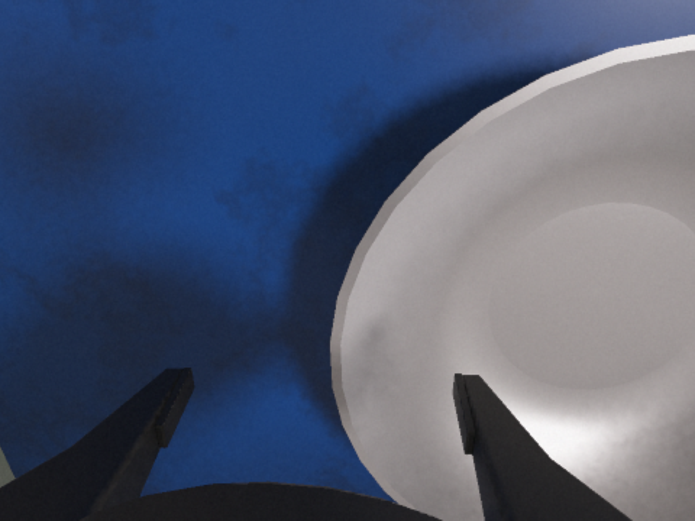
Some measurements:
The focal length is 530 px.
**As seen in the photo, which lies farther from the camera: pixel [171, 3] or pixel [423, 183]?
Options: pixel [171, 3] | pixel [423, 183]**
pixel [171, 3]

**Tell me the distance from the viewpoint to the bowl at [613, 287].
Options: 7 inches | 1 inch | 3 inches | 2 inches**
7 inches

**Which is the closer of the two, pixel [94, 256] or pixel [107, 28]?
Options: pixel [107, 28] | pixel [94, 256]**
pixel [107, 28]

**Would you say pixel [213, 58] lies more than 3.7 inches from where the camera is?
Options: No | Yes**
Yes

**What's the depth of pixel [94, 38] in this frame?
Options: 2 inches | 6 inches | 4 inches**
6 inches

